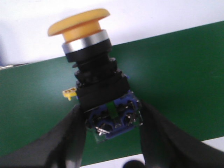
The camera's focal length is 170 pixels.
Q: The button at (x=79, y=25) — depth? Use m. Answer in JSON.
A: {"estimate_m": 0.101}
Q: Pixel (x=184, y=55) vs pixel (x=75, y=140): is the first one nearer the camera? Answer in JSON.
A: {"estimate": false}
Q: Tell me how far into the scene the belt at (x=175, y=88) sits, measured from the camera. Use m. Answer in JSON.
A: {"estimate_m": 0.224}
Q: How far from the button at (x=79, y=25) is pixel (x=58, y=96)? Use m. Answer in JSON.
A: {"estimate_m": 0.147}
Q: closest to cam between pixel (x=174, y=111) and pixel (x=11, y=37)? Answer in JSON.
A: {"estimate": "pixel (x=174, y=111)"}
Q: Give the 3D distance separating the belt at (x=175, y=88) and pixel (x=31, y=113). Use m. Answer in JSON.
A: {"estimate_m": 0.191}
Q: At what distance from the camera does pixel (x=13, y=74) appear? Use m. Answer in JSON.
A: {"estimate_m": 0.223}
